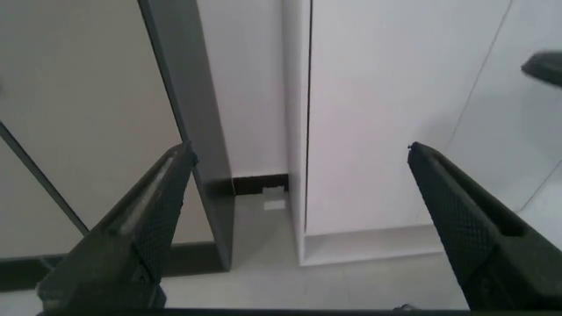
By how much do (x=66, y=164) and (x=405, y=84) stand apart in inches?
20.45

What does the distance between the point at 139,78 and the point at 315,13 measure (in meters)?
0.232

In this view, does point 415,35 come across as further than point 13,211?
No

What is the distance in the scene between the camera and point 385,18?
339mm

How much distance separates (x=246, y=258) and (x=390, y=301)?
1.143 ft

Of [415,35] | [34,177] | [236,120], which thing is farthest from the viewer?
[236,120]

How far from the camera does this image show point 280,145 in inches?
30.51

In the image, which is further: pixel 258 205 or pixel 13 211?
pixel 258 205

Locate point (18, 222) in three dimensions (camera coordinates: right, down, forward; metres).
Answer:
(-0.475, 0.109, 0.521)

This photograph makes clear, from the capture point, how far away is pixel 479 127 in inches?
18.51

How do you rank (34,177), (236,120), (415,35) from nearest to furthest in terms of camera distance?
1. (415,35)
2. (34,177)
3. (236,120)

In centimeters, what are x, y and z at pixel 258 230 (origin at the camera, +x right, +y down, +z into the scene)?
(-5.9, 18.5, 78.3)

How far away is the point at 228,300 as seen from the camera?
0.649 m

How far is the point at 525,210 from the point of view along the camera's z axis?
0.608 metres

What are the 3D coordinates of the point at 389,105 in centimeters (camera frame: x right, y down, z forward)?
(15.7, -8.2, 41.5)

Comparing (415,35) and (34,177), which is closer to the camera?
(415,35)

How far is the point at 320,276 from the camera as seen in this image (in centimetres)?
69.0

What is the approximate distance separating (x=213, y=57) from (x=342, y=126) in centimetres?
33.6

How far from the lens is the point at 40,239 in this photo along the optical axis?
55.3 cm

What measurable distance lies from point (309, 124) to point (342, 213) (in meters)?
0.224

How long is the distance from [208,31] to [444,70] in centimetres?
43.1

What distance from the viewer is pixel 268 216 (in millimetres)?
813

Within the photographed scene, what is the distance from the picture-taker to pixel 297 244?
2.297 feet
